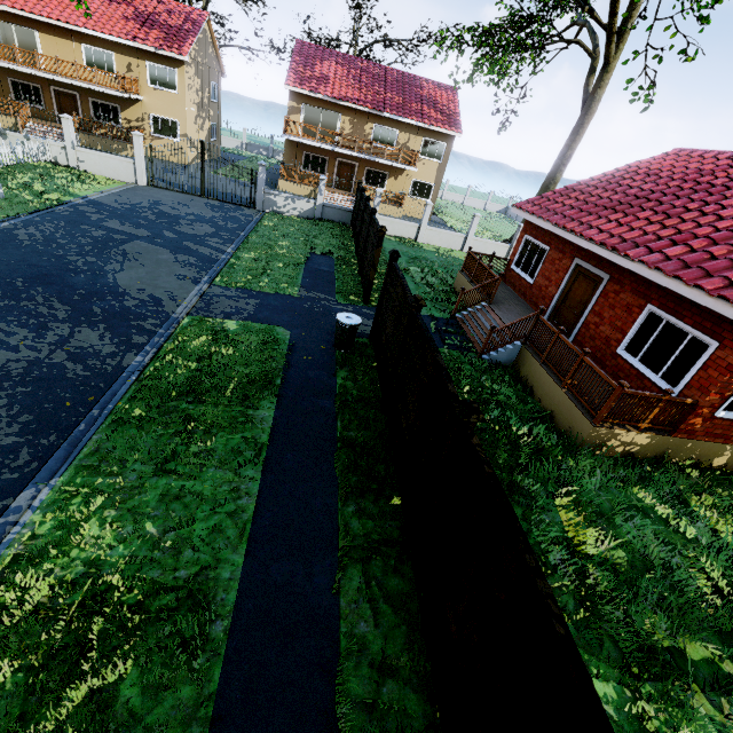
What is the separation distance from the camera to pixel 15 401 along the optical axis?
20.4ft

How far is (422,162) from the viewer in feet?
97.8

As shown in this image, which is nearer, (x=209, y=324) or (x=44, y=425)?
(x=44, y=425)

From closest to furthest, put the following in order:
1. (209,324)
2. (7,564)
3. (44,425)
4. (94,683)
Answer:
(94,683) < (7,564) < (44,425) < (209,324)

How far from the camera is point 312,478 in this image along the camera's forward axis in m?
6.10

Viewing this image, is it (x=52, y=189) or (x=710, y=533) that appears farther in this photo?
(x=52, y=189)

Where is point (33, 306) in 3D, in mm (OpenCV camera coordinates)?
(-7787, -1407, 8578)

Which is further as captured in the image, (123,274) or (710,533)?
(123,274)

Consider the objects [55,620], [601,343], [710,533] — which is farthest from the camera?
[601,343]

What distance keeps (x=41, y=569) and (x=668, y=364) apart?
11.8 meters

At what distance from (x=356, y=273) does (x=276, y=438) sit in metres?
10.2

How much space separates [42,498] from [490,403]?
8.45m

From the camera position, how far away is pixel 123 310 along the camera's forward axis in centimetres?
927

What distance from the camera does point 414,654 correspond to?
427 cm

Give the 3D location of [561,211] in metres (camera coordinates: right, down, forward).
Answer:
(6.79, -5.40, 12.75)

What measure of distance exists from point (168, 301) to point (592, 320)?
1221cm

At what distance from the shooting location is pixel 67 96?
85.1 ft

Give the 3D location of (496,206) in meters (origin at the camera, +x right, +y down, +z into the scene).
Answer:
(17.77, -21.84, 50.09)

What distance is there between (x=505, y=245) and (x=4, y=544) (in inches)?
1010

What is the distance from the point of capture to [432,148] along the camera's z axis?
29.4 m

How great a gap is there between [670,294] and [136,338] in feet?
41.0

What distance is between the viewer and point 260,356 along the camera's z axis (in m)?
8.77

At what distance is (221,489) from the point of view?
5578 millimetres
